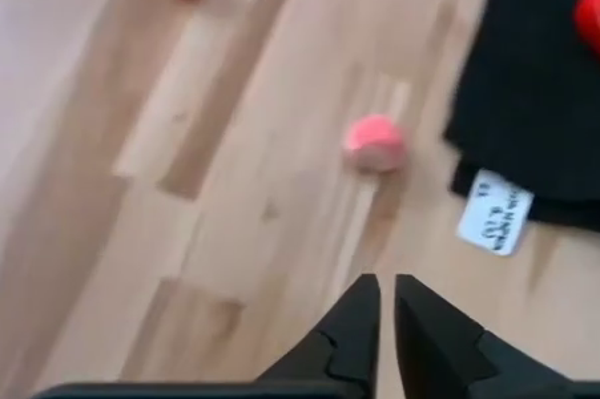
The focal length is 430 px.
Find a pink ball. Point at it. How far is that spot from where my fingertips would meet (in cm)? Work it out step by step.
Where the fingertips would meet: pixel (393, 297), depth ≈ 11.0 cm
Pink ball: pixel (373, 146), depth ≈ 22.1 cm
Ahead = object depth - fingertip depth = 22.1 - 11.0 = 11.1 cm
Right of the fingertips ≈ 0.0 cm
Down from the fingertips ≈ -5.8 cm
Straight-line distance = √(ahead² + right² + down²) = √(11.1² + 0.0² + (-5.8)²) = 12.5 cm
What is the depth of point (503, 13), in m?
0.28
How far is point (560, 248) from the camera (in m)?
0.26
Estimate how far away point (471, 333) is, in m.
0.07
